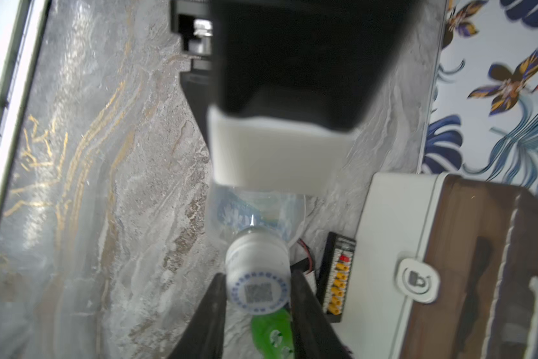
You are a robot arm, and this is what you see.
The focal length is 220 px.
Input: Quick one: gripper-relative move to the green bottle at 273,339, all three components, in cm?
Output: right by 1.7 centimetres; down by 25.8 centimetres; forward by 10.7 centimetres
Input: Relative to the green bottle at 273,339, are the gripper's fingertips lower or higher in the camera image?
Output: higher
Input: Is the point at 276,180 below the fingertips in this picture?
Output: no
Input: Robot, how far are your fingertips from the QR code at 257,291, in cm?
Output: 0.8 centimetres
